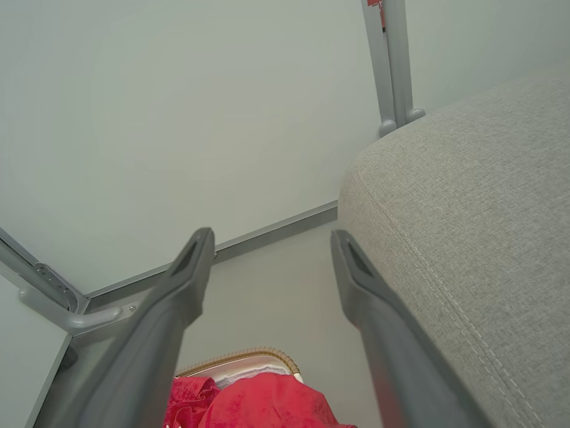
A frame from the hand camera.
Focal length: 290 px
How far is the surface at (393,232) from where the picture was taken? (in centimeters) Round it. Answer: Around 30 centimeters
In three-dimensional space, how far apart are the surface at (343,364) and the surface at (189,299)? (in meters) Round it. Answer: Around 0.53 meters
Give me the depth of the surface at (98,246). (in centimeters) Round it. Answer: Around 74 centimeters
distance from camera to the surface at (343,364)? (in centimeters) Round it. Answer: Around 53 centimeters
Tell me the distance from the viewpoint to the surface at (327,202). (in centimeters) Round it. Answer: Around 78 centimeters
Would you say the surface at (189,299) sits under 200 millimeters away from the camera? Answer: Yes
